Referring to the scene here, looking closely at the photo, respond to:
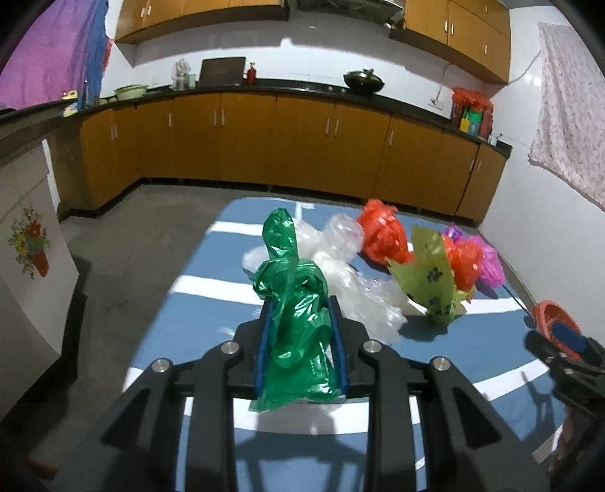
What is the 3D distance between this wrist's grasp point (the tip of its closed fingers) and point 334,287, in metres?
0.082

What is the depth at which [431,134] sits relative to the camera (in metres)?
1.307

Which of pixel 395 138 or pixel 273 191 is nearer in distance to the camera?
pixel 395 138

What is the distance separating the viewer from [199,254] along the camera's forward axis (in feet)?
0.973

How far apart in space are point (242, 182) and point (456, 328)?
1.693 meters

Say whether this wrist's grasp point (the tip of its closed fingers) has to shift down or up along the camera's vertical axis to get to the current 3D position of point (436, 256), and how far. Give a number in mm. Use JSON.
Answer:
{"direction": "up", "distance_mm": 27}

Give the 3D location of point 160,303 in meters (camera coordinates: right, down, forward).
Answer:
(-0.579, 0.223, 0.799)

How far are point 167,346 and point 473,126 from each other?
226.7 cm

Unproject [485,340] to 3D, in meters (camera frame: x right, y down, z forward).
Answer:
(0.241, 0.121, 0.217)

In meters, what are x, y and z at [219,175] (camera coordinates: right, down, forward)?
(-0.612, -0.535, 1.573)

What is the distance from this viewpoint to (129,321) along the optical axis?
0.695m

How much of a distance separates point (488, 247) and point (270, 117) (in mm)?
1432

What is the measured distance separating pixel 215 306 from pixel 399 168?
1614 millimetres

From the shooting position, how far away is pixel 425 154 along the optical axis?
1.404m

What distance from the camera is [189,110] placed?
1266mm

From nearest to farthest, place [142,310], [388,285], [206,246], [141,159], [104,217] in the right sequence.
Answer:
[388,285]
[206,246]
[142,310]
[104,217]
[141,159]

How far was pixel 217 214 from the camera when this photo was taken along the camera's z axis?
137.3cm

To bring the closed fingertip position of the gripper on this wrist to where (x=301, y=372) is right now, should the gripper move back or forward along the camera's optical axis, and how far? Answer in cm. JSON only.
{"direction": "back", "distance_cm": 4.4}

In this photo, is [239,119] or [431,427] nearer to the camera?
[431,427]

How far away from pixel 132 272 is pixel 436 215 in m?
2.173

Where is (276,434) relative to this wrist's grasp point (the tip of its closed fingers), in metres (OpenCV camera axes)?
(-0.019, 0.108, 0.005)

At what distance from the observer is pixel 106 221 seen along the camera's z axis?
116.9 centimetres

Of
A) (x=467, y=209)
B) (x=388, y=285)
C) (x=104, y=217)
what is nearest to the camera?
(x=388, y=285)

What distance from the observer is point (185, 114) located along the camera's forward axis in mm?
1277

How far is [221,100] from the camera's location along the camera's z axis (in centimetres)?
124.4

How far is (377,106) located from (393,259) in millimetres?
1378

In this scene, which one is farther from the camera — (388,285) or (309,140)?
(309,140)
